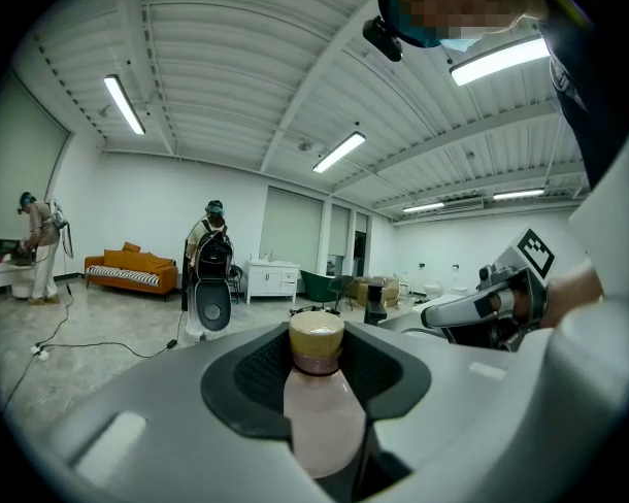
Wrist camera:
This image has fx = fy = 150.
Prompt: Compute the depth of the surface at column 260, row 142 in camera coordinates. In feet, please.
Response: 7.4

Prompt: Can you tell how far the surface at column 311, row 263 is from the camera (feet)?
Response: 12.7

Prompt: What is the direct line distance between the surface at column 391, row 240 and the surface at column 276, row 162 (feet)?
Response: 14.2

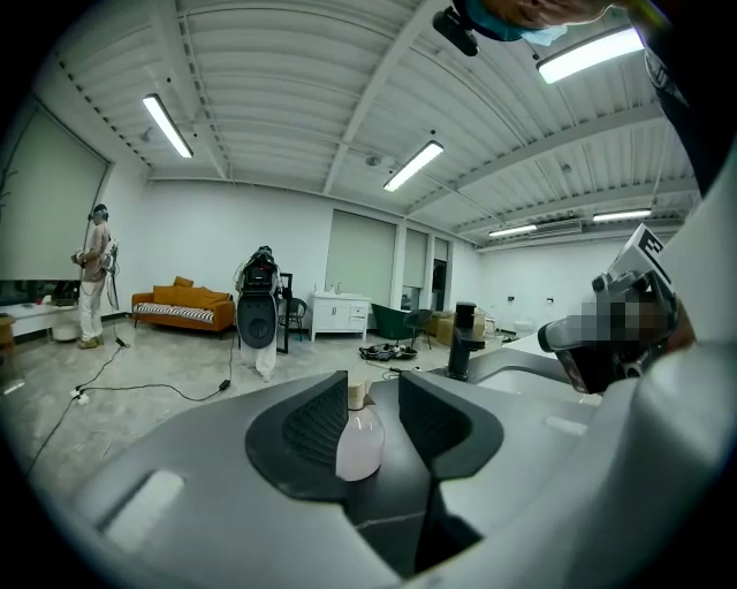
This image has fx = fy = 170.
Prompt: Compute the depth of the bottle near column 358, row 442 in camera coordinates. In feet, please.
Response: 0.4

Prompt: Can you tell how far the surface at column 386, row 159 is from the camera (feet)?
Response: 6.1

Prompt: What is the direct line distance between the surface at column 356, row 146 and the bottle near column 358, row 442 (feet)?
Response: 8.2

